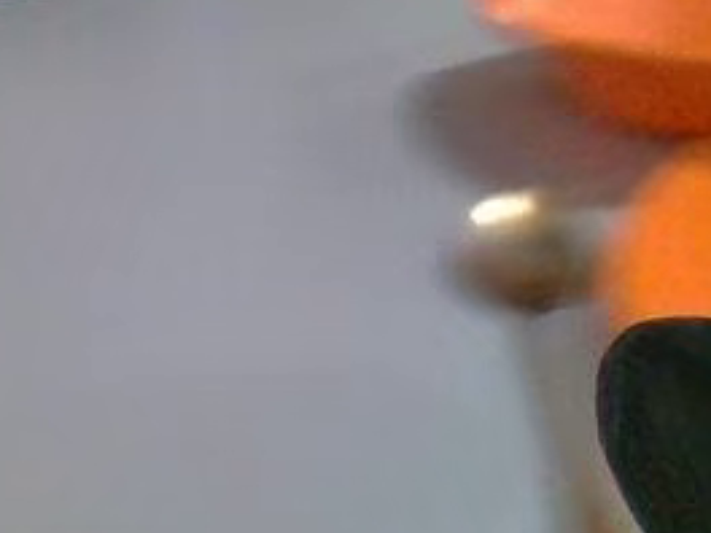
From the camera, how far is the spot at pixel (669, 415)? -> 9.8 cm
If I'm looking through this camera, how far away is the spot at pixel (701, 531)? -> 9.3 cm
Please tell me the depth of the spot at pixel (666, 388) as seen from the camera. -> 9.8 cm
